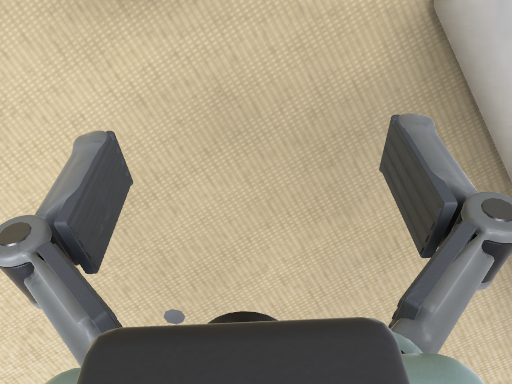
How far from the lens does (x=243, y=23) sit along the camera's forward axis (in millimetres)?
191

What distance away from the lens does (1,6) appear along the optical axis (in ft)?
0.62

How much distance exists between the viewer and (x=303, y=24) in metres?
0.19

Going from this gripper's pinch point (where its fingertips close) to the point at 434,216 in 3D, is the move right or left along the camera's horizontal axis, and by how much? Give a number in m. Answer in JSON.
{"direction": "right", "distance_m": 0.050}

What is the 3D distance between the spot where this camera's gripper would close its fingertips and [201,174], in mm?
87

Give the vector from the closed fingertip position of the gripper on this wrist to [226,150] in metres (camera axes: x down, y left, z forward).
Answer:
(-0.008, 0.016, 0.077)

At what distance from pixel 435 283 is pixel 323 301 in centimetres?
17.5

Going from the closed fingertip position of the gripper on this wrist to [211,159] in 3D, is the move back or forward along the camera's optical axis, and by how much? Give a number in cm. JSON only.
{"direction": "forward", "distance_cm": 7.8}

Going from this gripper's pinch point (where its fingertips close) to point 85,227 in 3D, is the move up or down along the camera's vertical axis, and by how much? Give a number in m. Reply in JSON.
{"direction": "down", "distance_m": 0.026}

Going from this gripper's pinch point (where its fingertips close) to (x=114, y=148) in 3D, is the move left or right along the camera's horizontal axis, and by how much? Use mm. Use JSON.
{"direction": "left", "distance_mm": 48}

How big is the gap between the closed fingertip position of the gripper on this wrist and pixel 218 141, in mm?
79

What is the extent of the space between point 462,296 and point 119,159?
0.11 meters

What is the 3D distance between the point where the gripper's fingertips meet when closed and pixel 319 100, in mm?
85

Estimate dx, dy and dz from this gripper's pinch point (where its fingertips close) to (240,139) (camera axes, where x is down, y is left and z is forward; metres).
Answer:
(-0.014, 0.008, 0.075)

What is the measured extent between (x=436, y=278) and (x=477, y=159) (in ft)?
0.55

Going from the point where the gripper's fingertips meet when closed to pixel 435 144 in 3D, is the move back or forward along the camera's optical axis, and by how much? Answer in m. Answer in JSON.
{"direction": "back", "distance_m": 0.024}

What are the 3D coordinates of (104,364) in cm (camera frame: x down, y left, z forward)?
(1.6, 1.4, 3.4)

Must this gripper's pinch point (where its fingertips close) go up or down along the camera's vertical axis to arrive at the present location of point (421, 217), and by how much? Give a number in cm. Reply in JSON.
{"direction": "down", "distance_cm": 2.4}

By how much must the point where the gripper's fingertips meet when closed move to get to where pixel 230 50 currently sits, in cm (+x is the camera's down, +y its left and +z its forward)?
(-6.0, 1.3, 6.0)

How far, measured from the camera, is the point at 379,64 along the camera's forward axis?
0.20m
